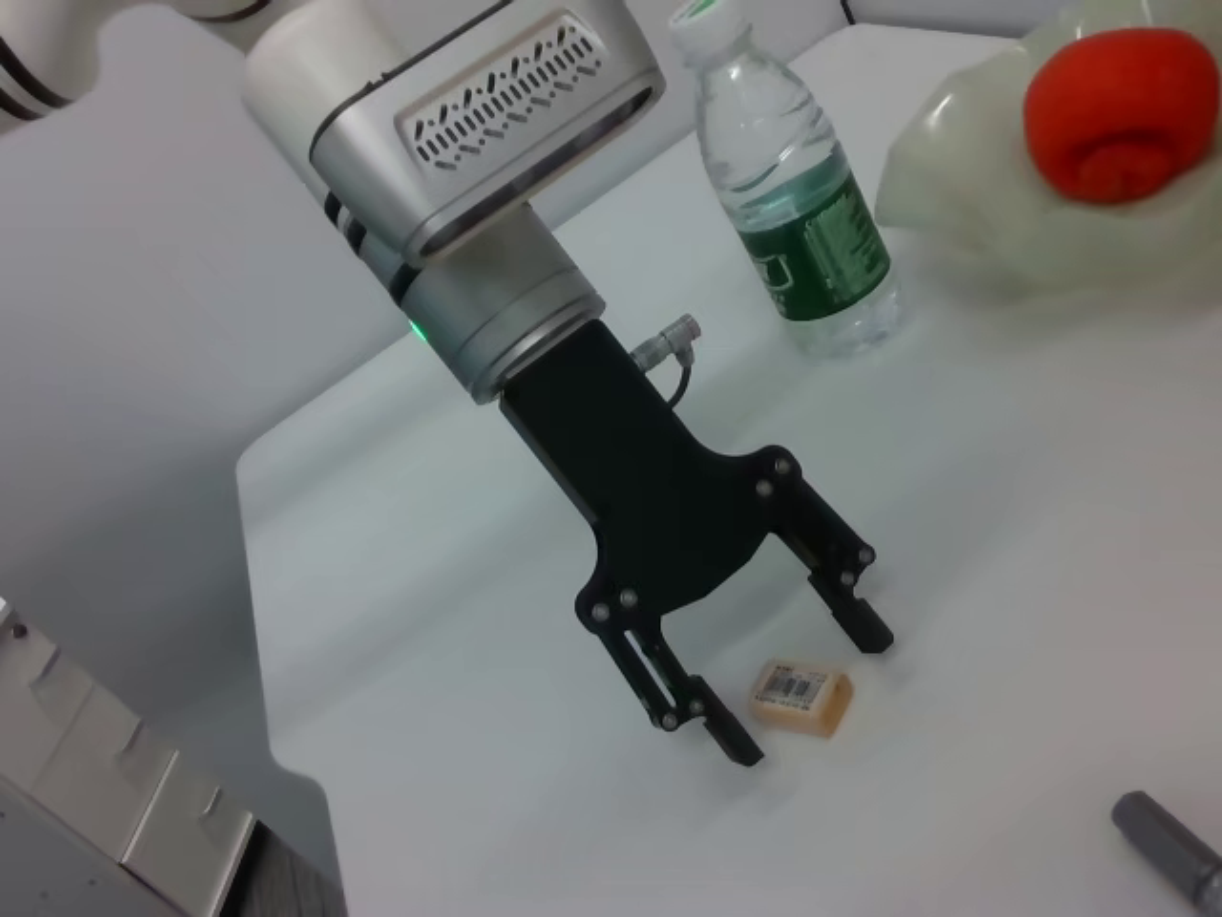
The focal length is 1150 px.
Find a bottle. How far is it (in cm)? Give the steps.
Location: (787, 197)
Opposite edges: (719, 198), (840, 146)
Size in the image = √((840 - 719)² + (198 - 146)²) = 132 px
Actual size ≈ 5.9 cm
Distance = focal length · actual size / size in the image = 1150 · 5.9 / 132 = 51.4 cm
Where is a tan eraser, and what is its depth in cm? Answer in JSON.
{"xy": [800, 694], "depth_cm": 40.3}
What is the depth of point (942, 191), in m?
0.583
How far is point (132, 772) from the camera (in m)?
1.684
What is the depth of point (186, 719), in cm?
101.6
